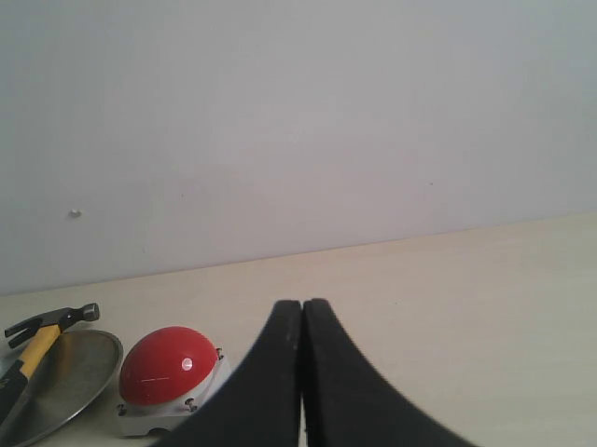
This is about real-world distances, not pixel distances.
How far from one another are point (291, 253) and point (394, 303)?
219 mm

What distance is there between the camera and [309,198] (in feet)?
2.230

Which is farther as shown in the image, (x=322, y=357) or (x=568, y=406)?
(x=568, y=406)

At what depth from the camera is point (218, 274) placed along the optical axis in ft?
2.309

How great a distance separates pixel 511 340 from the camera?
0.449 meters

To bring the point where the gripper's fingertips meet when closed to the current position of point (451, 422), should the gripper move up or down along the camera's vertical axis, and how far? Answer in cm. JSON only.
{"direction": "down", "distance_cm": 13.9}

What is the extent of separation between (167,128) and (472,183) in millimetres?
439

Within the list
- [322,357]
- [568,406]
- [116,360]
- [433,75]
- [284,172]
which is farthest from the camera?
[284,172]

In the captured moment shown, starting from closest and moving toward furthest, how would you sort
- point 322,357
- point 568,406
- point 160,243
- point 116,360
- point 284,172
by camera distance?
point 322,357 → point 568,406 → point 116,360 → point 284,172 → point 160,243

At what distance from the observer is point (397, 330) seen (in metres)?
0.495

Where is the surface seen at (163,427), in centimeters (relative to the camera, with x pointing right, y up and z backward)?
(-11.7, -19.5, -40.8)

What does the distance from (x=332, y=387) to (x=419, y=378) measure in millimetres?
383

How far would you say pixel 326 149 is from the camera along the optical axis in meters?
0.648

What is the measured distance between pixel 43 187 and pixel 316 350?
72.8cm

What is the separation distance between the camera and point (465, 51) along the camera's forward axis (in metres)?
0.585

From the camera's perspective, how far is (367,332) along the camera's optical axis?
1.640 feet

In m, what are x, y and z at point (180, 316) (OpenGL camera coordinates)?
(-0.154, -0.146, -0.610)

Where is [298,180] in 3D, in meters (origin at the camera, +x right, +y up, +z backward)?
(0.002, 0.038, -0.670)

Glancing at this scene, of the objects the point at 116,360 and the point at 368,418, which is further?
the point at 116,360

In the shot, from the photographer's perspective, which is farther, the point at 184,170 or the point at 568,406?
the point at 184,170

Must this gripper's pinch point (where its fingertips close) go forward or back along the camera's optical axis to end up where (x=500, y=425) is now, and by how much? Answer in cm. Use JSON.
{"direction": "forward", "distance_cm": 23.9}

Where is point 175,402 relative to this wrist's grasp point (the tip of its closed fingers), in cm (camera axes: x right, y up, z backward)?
(-10.7, -13.8, -28.4)

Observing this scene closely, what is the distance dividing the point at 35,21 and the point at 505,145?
2.110 feet

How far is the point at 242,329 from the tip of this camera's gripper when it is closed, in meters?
0.452

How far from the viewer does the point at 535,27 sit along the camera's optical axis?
22.39 inches

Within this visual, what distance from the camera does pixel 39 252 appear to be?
29.57 inches

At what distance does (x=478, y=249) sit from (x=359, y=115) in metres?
0.244
